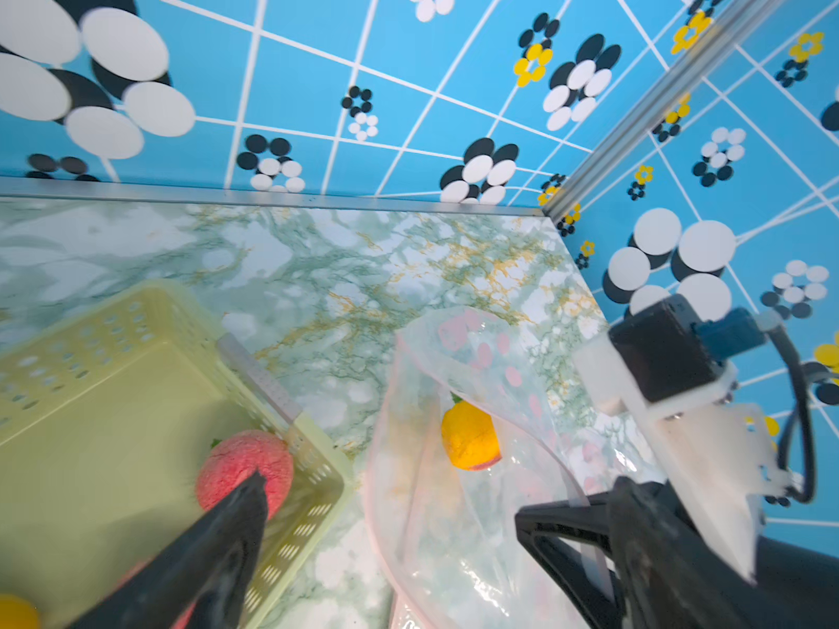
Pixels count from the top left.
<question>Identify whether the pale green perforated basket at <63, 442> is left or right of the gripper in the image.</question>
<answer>left</answer>
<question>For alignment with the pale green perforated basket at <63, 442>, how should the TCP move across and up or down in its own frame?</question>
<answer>left: 26.7 cm, down: 11.6 cm</answer>
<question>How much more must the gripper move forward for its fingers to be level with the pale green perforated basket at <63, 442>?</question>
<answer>12.1 cm</answer>
